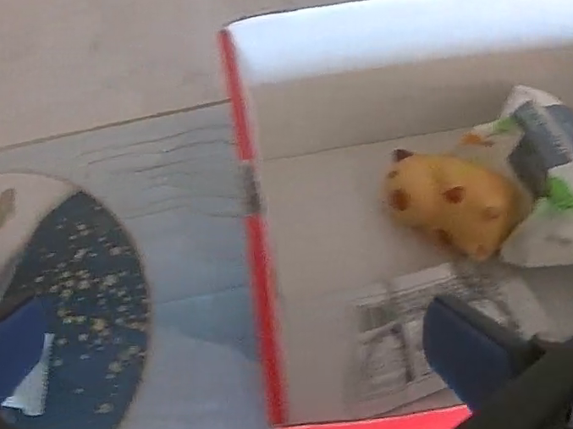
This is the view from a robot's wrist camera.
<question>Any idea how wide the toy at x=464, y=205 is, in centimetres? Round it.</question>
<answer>4cm.</answer>
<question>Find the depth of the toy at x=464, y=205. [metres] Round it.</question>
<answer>0.31m.</answer>
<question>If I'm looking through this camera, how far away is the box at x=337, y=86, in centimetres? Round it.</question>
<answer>36cm.</answer>
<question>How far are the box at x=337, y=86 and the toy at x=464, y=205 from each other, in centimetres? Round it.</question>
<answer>10cm.</answer>
